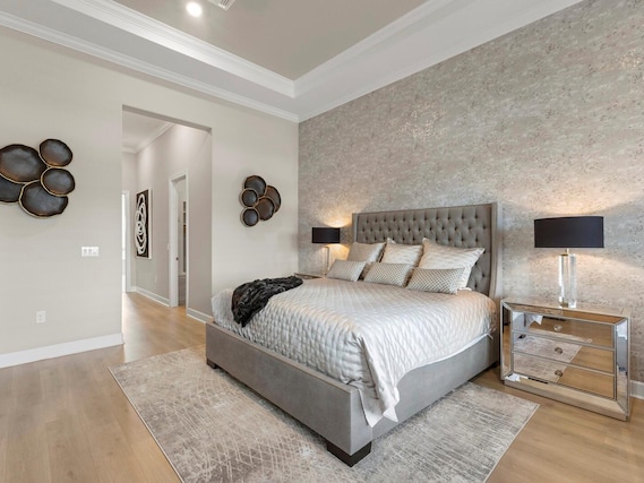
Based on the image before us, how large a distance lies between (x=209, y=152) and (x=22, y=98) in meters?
1.93

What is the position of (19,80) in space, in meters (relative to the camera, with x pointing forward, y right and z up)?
(2.88, -2.85, 1.51)

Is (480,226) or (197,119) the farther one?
(197,119)

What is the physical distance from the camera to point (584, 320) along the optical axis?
2.26m

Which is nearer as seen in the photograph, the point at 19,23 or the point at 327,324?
the point at 327,324

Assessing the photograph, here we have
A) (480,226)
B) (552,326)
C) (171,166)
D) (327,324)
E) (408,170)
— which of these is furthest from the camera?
(171,166)

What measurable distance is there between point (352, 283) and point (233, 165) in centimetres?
247

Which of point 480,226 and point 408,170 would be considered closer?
point 480,226

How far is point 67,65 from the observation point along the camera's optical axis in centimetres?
312

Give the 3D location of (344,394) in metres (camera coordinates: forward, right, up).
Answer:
(1.62, 0.11, -0.78)

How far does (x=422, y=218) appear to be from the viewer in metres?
3.60

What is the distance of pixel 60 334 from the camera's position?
10.2ft

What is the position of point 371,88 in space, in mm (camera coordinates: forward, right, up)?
(4177, 643, 1995)

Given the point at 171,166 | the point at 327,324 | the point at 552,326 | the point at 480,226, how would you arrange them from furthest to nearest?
the point at 171,166 > the point at 480,226 > the point at 552,326 > the point at 327,324

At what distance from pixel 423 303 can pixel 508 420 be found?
2.87ft

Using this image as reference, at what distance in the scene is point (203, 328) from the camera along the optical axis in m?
4.13

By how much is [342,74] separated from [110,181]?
2952 millimetres

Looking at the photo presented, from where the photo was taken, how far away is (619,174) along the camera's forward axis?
251 cm

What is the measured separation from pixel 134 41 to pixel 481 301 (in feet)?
13.3

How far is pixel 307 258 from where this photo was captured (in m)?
5.15

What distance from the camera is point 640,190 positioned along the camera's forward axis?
2.43 metres

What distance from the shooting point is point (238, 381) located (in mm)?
2574

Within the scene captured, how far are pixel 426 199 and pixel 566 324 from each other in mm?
1798
